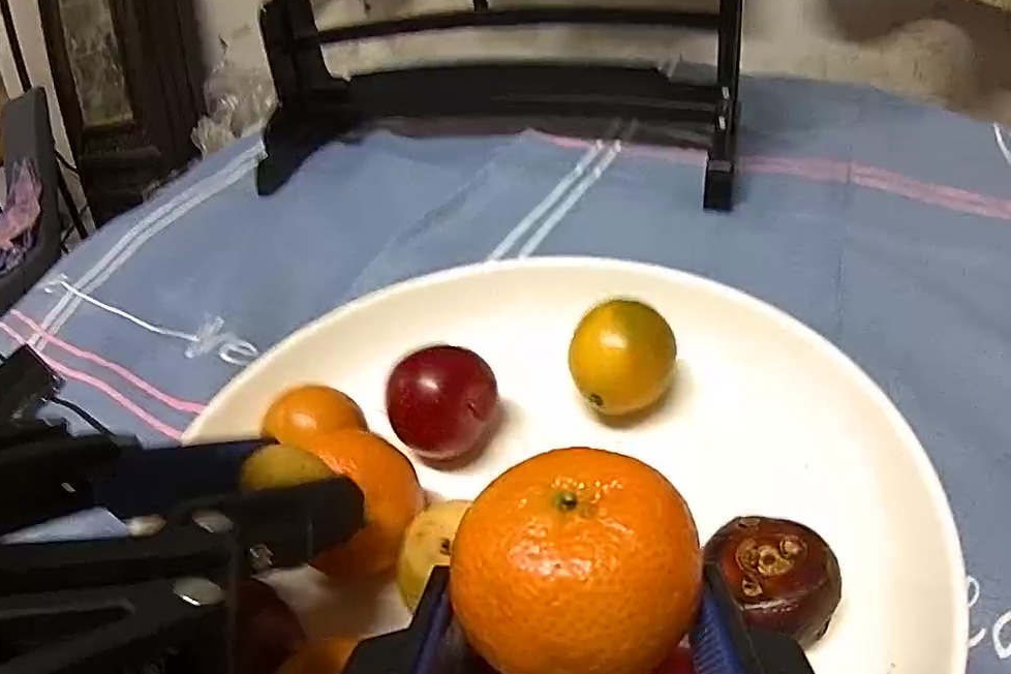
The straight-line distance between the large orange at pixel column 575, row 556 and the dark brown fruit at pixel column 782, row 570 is 8.6 cm.
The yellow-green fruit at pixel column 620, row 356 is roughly 3.7 cm across.
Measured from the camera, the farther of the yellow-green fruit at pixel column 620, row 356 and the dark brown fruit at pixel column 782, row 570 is the yellow-green fruit.
